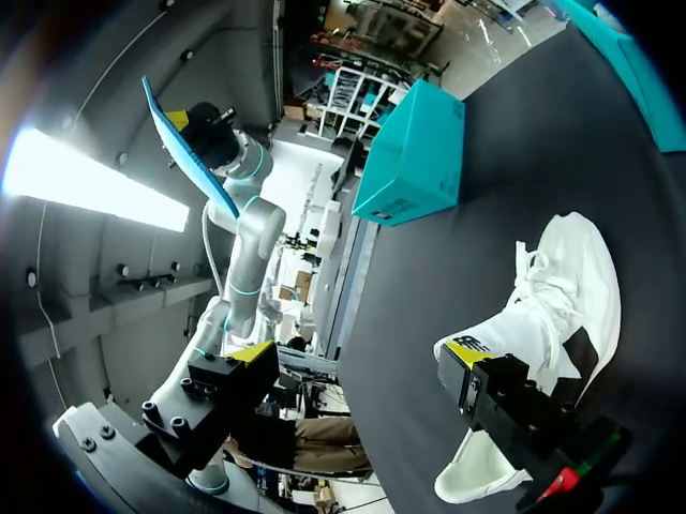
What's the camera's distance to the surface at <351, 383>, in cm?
In camera coordinates, the surface at <351, 383> has a depth of 73 centimetres.
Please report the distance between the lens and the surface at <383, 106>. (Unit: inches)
The distance between the lens and the surface at <383, 106> is 128 inches.
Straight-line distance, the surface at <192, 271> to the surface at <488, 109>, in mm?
The direct distance between the surface at <192, 271> and the surface at <488, 109> works out to 5232 millimetres.
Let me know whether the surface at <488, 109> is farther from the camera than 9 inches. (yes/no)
Yes
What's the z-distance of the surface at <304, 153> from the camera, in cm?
The camera is separated from the surface at <304, 153> by 450 centimetres.
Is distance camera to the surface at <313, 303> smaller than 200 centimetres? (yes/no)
No
